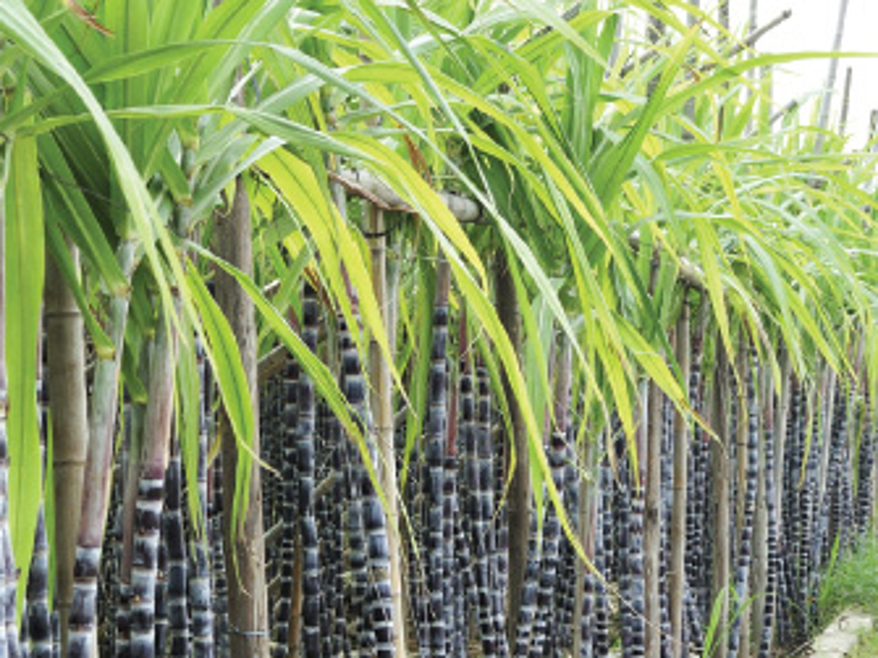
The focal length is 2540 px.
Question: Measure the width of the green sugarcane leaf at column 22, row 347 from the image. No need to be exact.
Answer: Around 4 cm across.

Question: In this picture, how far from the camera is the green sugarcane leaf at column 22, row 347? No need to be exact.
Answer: The camera is 311 cm from the green sugarcane leaf at column 22, row 347.

